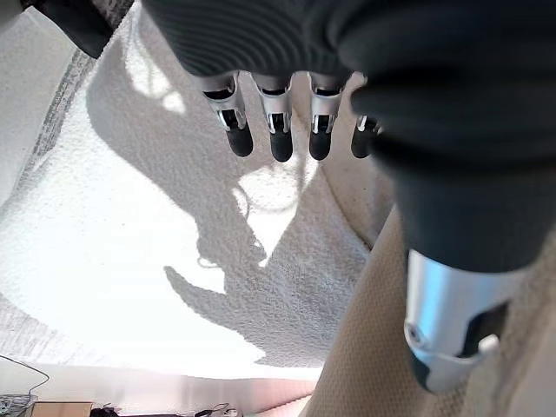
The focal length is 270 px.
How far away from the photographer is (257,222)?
0.355 meters

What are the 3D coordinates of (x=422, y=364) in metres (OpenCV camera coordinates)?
(0.046, 0.047, 0.090)

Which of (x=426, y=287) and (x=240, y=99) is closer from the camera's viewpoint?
(x=426, y=287)

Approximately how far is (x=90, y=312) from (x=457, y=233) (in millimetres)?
555

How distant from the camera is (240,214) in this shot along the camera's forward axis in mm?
355

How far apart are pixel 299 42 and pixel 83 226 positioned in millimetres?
459

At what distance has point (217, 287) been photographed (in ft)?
1.297

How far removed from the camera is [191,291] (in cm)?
40.8

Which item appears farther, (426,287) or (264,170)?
(264,170)

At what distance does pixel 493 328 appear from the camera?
0.242 feet

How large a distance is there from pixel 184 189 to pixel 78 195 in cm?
16.6

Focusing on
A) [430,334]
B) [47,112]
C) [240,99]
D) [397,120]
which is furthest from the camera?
[47,112]

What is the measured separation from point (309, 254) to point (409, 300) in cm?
26.9

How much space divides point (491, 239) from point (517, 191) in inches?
0.47

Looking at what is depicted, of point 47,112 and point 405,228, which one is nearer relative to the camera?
point 405,228

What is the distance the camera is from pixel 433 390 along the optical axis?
10.0cm

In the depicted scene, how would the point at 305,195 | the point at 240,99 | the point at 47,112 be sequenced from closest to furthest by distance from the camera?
the point at 240,99, the point at 305,195, the point at 47,112

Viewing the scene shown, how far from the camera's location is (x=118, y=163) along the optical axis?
36.8cm

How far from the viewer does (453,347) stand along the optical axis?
8.0 centimetres

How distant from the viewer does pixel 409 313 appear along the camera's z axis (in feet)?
0.282

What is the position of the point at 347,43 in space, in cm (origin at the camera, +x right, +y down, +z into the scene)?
(1.3, -3.5, 5.4)

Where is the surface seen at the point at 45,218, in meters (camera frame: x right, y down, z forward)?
(-0.361, -0.007, 0.412)

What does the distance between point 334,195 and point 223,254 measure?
0.558ft
